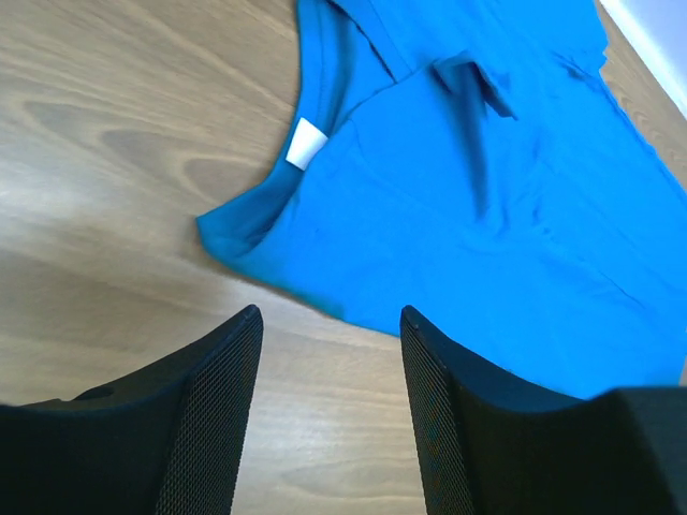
- Could you figure out which of the tag @ <308, 140> and the blue cloth is farther away?
- The blue cloth
